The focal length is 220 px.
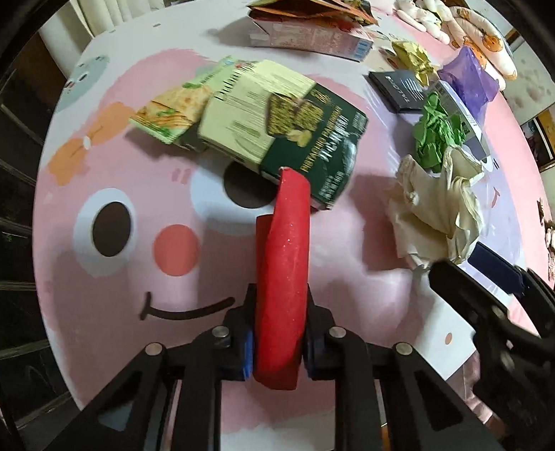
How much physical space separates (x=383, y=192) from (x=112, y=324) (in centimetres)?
23.1

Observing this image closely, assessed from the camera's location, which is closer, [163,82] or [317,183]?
[317,183]

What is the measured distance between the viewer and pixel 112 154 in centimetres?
13.8

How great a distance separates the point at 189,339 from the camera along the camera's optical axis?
121mm

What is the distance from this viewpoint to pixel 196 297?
127 mm

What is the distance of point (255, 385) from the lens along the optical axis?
119 millimetres

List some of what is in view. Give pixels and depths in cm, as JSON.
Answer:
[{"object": "torn green chocolate box", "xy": [311, 137], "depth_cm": 11.8}, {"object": "red paper packet", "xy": [283, 276], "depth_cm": 8.2}]

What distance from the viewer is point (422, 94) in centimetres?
19.1

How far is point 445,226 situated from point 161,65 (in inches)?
11.58

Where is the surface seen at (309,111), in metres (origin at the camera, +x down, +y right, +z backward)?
(-0.068, 0.019, -0.117)

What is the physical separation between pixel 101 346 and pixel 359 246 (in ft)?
0.691

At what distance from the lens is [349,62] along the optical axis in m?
0.199

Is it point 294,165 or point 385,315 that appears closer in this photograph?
point 294,165

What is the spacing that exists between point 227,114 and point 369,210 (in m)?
0.119

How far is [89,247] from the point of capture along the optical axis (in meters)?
0.121

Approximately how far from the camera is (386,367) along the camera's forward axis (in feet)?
0.201

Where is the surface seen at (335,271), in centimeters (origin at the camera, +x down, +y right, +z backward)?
(3.1, 4.0, -14.3)

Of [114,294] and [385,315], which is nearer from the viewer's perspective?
[114,294]
